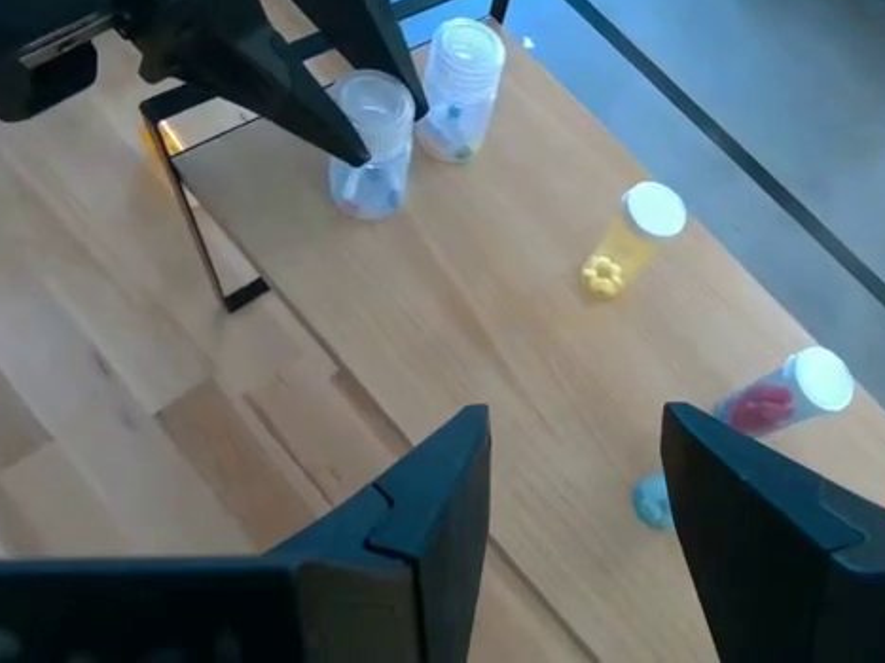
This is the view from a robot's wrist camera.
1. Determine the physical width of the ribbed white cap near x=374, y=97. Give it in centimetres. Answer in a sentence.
The ribbed white cap near x=374, y=97 is approximately 2.5 centimetres in width.
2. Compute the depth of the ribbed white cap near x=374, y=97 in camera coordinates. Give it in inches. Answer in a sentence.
The ribbed white cap near x=374, y=97 is at a depth of 9.4 inches.
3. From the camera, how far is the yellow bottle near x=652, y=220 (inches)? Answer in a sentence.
The yellow bottle near x=652, y=220 has a depth from the camera of 9.9 inches.
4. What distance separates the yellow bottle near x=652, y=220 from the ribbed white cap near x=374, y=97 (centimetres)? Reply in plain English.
Straight-line distance, the yellow bottle near x=652, y=220 to the ribbed white cap near x=374, y=97: 12.1 centimetres.
